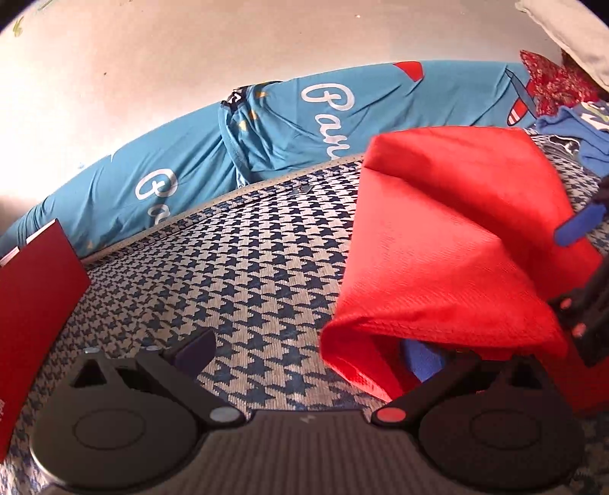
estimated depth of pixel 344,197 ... 33.8 centimeters
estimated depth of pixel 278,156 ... 42.4 centimeters
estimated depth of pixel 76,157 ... 43.3 centimeters
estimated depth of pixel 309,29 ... 40.2 centimeters
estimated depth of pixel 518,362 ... 7.2 centimeters
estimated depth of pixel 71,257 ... 32.1 centimeters
